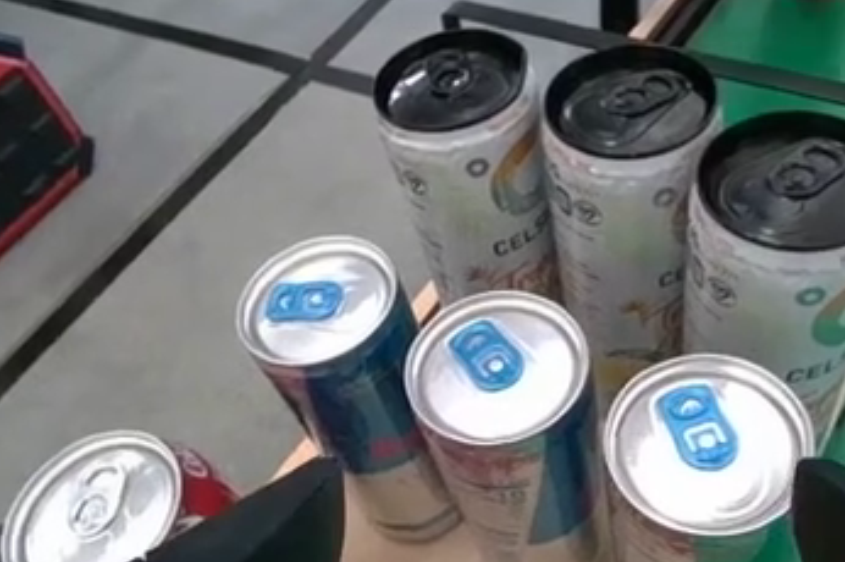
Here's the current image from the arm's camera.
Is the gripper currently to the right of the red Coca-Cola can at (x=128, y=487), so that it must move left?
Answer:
yes
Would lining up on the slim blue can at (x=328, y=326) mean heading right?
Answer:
no
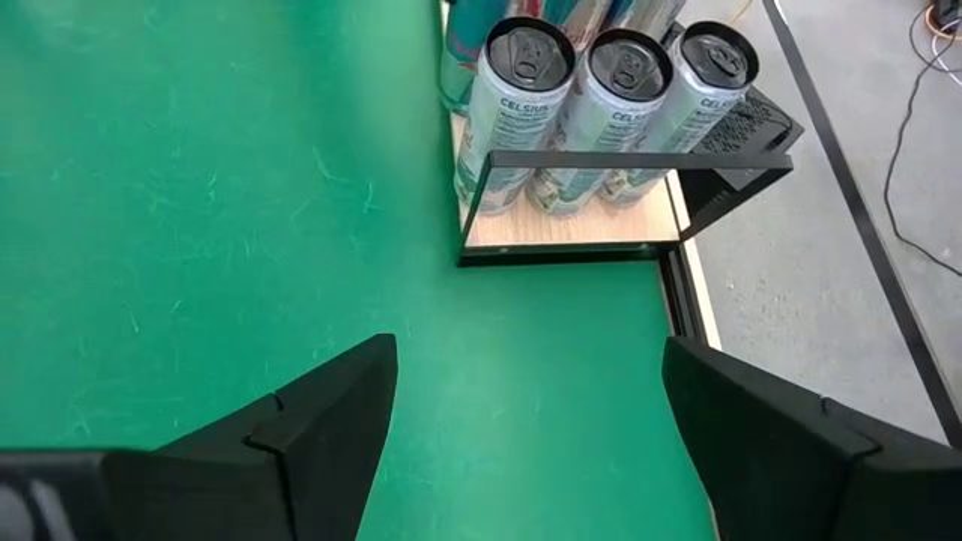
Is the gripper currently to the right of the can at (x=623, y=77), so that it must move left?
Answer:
no
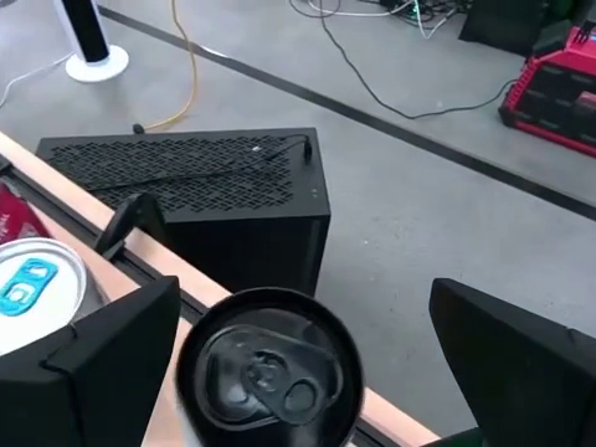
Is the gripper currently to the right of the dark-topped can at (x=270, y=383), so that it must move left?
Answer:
yes
